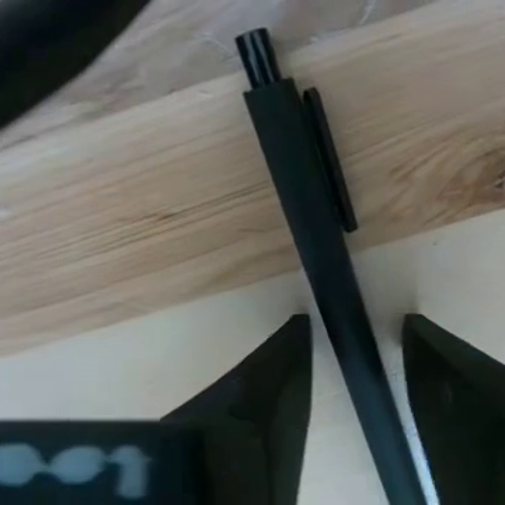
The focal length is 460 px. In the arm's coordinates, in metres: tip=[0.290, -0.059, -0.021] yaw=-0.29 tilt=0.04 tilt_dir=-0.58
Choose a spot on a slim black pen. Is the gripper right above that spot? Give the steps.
Slim black pen: pixel (316, 197)
Spot straight below the gripper: (362, 336)
Offset right in the image: about -0.011 m
Offset up in the image: about 0.037 m
Image right, in the arm's axes = (cos(yaw), sin(yaw)) = (cos(-0.29), sin(-0.29)) = (0.958, -0.286)
Image up, in the arm's axes = (-sin(yaw), cos(yaw)) = (0.286, 0.958)
Move = offset right * image right + offset up * image up = -0.011 * (0.958, -0.286) + 0.037 * (0.286, 0.958) = (0.000, 0.039) m
Target = tip + move = (0.290, -0.059) + (0.000, 0.039) = (0.290, -0.020) m
Distance to move = sqrt(0.000^2 + 0.039^2) = 0.039 m
Lined up (within 0.02 m)? 0.039 >= 0.02, so no
